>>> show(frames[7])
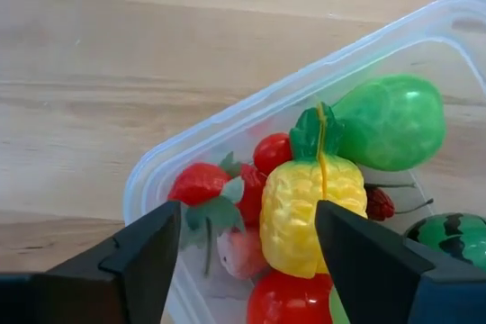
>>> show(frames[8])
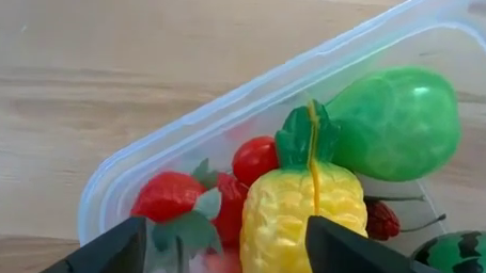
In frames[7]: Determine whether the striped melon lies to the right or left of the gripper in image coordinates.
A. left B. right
B
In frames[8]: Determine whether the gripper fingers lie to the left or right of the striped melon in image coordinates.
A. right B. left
B
